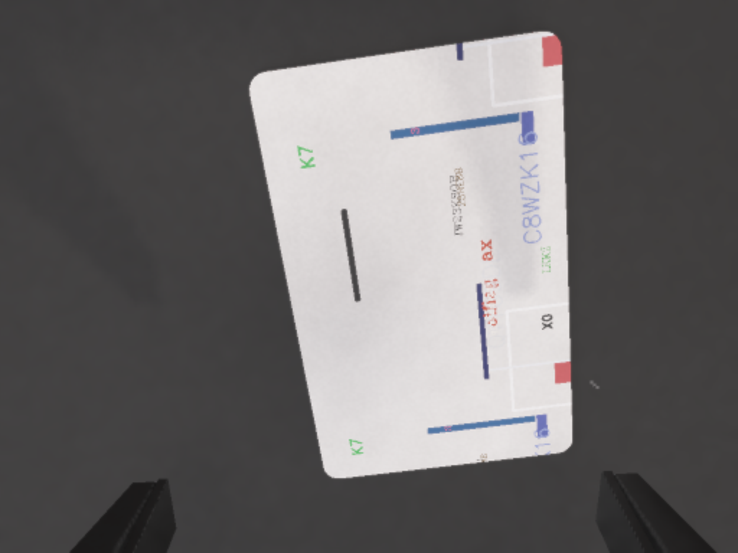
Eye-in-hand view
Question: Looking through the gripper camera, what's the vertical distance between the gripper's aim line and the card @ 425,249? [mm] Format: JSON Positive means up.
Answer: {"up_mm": 29}

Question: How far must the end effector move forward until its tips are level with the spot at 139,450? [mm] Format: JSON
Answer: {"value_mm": 35}

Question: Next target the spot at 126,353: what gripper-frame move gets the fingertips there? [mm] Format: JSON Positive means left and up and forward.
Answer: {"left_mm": 52, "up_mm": 7, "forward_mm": 35}

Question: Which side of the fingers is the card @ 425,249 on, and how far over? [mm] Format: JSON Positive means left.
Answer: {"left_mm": -8}

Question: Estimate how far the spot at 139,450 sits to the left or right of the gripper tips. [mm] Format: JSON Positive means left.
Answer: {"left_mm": 52}

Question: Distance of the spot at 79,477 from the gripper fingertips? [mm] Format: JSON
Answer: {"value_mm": 79}

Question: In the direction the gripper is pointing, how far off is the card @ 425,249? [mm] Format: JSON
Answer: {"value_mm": 35}

